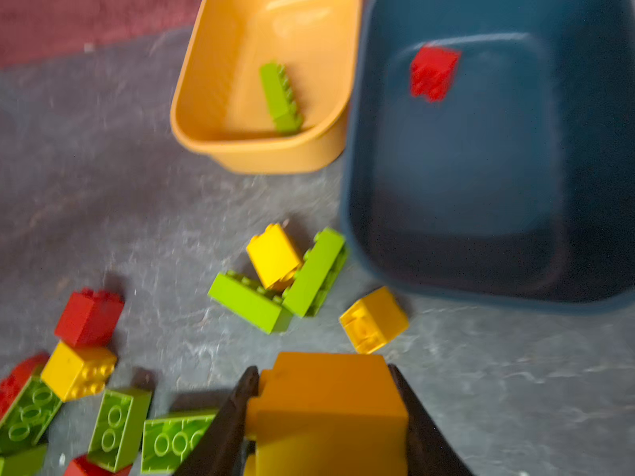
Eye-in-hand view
Q: What's the distance between the yellow brick at x=332, y=421 and the spot at x=191, y=363?
A: 21.6cm
Q: From this vantage point, how far off is the yellow brick at x=332, y=421?
A: 6.9cm
Q: Along the viewing direction, how far away is the spot at x=31, y=160?
A: 38.4cm
Q: depth of the spot at x=173, y=40
A: 37.6cm
Q: Does the spot at x=100, y=33 appear deeper in the image than the spot at x=237, y=245?
A: yes
Q: Say the depth of the spot at x=49, y=317.
A: 29.7cm
Q: Range to the spot at x=211, y=268?
A: 26.2cm
